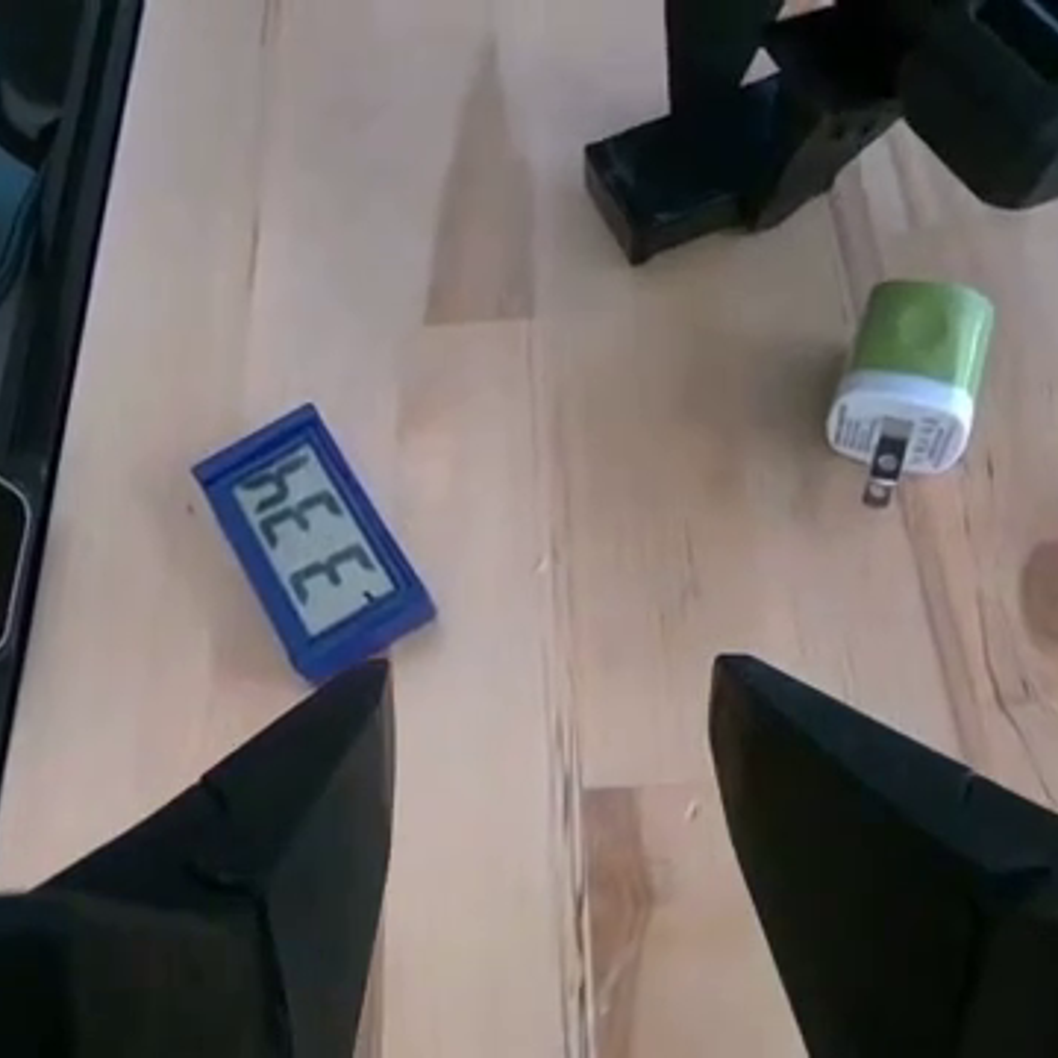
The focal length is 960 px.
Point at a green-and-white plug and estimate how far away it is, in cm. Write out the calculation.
Position in the image: (906, 374)
Edges: (883, 504), (930, 282)
Apparent span = √((930 - 883)² + (504 - 282)²) = 227 px
Physical span ≈ 5.2 cm
Depth = focal length · physical span / apparent span = 960 · 5.2 / 227 = 22.0 cm
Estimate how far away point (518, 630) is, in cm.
22.9
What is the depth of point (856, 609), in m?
0.221
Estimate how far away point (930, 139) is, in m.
0.175
